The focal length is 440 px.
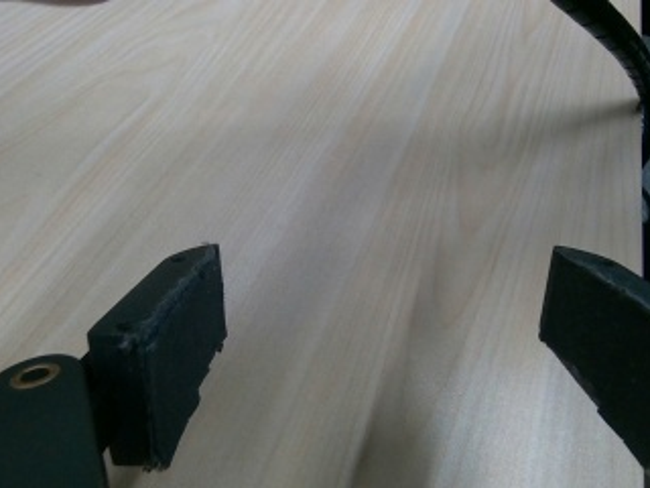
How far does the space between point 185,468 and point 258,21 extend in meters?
0.23

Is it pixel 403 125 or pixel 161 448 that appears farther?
pixel 403 125

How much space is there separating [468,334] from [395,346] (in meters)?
0.03

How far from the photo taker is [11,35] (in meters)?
0.24

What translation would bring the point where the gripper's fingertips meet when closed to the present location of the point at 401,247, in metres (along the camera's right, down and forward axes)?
(0.015, -0.006, 0.059)

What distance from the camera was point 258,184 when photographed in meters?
0.19

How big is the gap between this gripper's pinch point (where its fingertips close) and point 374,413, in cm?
5.2

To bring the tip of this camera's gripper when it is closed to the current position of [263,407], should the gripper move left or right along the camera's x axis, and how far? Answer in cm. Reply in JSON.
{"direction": "left", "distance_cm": 3.4}

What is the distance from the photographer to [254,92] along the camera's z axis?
21.9 cm

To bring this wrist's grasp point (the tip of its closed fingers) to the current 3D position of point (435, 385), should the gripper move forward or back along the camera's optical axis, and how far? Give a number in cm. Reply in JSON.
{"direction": "forward", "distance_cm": 3.0}

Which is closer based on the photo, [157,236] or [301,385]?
[301,385]

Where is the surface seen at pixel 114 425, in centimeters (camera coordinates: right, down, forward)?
(-3.1, 2.7, 6.7)

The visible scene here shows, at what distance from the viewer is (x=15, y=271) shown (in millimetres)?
162

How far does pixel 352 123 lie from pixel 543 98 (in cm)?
10.4

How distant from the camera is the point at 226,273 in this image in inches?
6.45

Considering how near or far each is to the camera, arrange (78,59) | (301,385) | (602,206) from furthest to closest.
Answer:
1. (78,59)
2. (602,206)
3. (301,385)

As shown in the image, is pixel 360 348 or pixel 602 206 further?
pixel 602 206

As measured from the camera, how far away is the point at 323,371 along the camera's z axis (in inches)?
5.70

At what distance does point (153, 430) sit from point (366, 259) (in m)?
0.11

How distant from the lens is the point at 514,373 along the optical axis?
146 mm

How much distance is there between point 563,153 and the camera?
0.669ft

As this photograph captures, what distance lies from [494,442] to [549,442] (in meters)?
0.02

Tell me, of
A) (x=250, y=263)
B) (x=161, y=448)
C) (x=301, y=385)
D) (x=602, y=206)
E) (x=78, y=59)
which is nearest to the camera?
(x=161, y=448)

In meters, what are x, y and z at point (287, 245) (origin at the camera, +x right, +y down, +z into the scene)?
(-0.014, 0.000, 0.171)

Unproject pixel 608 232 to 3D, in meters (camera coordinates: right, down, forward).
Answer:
(0.119, -0.005, 0.179)

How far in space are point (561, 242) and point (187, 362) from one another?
6.14 inches

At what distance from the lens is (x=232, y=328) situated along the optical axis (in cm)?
15.2
